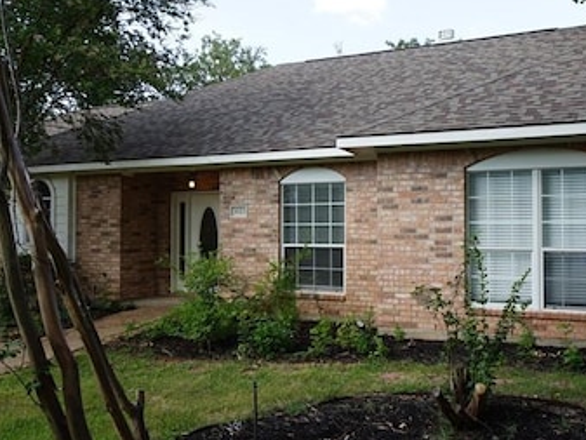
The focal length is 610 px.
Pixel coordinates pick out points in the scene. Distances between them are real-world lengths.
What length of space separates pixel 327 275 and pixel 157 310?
11.7 feet

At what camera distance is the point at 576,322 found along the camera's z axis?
7665mm

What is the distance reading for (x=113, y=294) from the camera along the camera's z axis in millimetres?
12581

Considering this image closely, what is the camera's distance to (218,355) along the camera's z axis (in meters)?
8.27

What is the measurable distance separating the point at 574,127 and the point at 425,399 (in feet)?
12.6

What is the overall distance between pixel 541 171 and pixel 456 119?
4.33ft

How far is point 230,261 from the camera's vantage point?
10312mm

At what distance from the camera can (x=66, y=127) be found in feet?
50.6

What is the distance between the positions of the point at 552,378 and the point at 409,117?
4.17 meters

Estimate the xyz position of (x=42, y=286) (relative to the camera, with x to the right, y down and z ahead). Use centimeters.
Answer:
(-91, 24, 230)

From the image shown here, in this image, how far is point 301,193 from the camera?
10.4 m

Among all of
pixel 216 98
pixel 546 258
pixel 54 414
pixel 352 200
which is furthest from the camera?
pixel 216 98

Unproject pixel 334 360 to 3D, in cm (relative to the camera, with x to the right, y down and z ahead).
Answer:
(53, 177, 768)

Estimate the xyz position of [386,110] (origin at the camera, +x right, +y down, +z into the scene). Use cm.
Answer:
(152, -177, 979)

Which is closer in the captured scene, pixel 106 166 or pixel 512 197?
pixel 512 197

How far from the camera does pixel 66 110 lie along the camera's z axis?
11.3m

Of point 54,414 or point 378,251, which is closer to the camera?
point 54,414

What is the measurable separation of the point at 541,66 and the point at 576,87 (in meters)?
1.55

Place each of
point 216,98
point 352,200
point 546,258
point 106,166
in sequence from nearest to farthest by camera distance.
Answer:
point 546,258 < point 352,200 < point 106,166 < point 216,98

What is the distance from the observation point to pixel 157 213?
43.8 feet

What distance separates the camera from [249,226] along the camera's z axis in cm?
1087

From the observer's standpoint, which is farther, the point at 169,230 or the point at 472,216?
the point at 169,230

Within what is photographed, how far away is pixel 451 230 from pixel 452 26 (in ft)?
26.1
